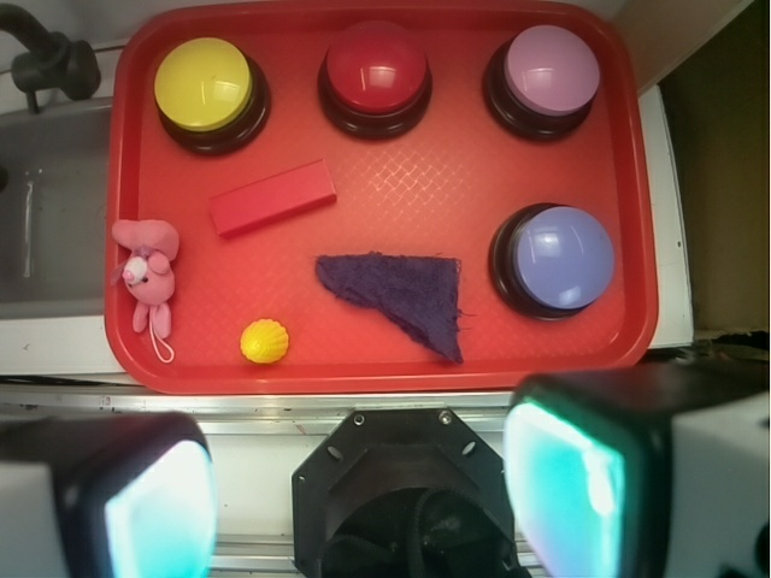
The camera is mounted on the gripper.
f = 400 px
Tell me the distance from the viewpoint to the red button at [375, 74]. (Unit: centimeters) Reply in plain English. From the viewpoint of this photo, the red button at [375, 74] is 28.2 centimeters away.
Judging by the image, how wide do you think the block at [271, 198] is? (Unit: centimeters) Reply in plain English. The block at [271, 198] is roughly 3.1 centimeters across.
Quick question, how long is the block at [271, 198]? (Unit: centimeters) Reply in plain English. Judging from the image, the block at [271, 198] is about 9.1 centimeters long.
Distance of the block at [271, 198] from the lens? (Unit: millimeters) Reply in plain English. The camera sees the block at [271, 198] at a depth of 285 millimeters.
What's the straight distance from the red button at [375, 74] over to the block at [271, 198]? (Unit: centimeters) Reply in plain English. Straight-line distance, the red button at [375, 74] to the block at [271, 198]: 11.7 centimeters.
